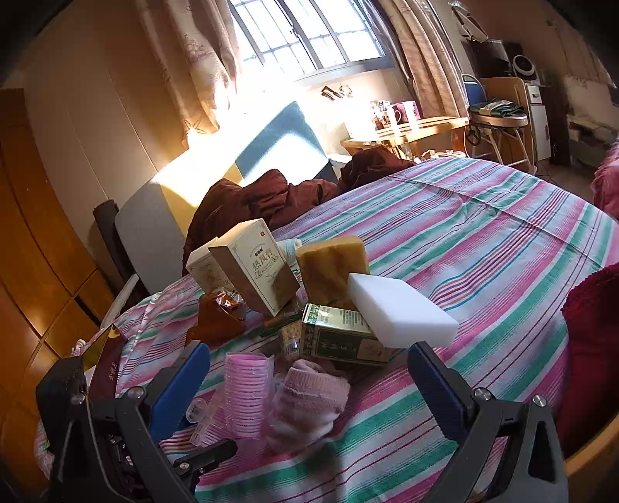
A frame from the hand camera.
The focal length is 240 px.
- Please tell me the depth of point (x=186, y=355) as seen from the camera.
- 8.9cm
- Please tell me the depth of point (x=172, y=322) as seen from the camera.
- 36.3cm
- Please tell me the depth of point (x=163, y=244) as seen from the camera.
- 98.7cm
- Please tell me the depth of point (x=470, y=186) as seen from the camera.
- 33.3cm
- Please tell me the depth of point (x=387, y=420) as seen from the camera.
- 13.4cm
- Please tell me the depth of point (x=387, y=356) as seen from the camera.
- 16.4cm
